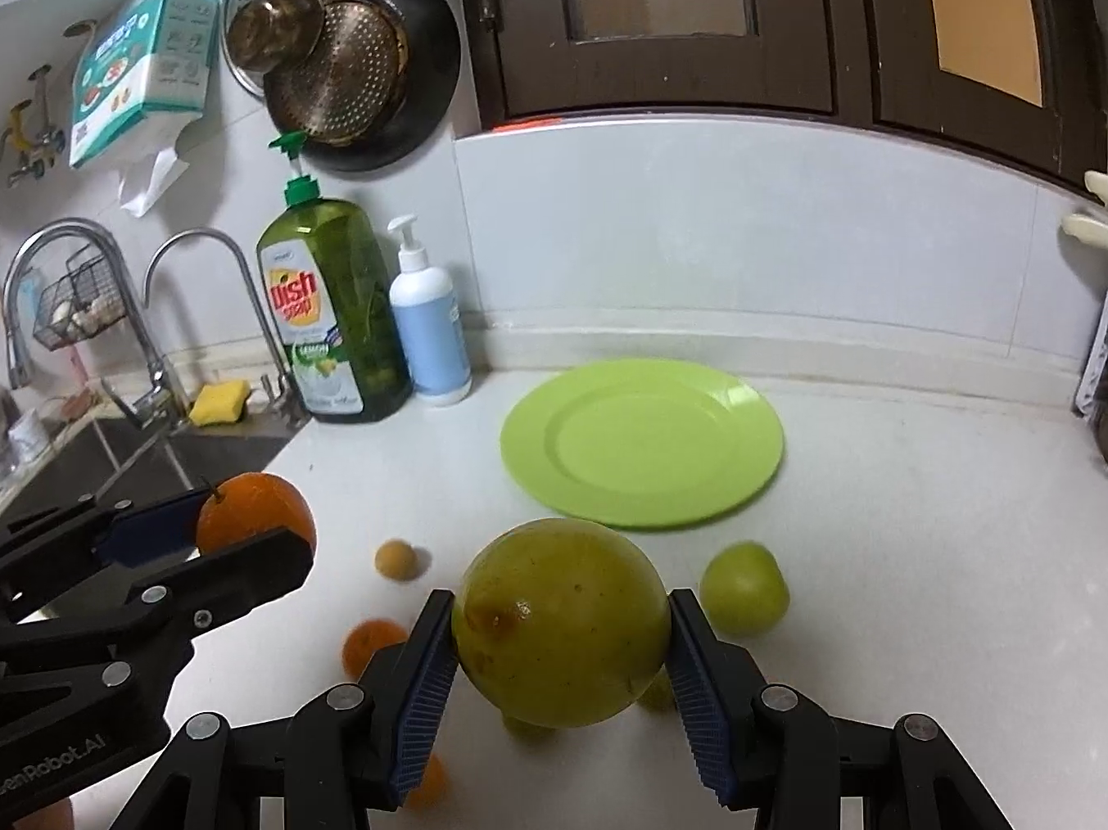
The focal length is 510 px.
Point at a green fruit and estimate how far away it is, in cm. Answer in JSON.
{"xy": [743, 588], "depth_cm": 23.1}
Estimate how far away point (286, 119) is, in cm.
36.2
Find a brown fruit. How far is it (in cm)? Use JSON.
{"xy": [397, 559], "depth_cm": 30.3}
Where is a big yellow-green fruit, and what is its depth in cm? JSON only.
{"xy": [563, 623], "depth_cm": 9.0}
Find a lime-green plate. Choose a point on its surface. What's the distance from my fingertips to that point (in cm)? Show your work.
Where the fingertips would meet: pixel (564, 604), depth: about 12.9 cm
Lime-green plate: pixel (643, 443), depth: about 39.7 cm
Forward = object depth - fingertip depth = 39.7 - 12.9 = 26.8 cm
Right of the fingertips: about 6.4 cm
Down from the fingertips: about -5.4 cm
Straight-line distance = sqrt(forward^2 + right^2 + down^2) = sqrt(26.8^2 + 6.4^2 + (-5.4)^2) = 28.1 cm
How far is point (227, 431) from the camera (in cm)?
56.0
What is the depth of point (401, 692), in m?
0.078
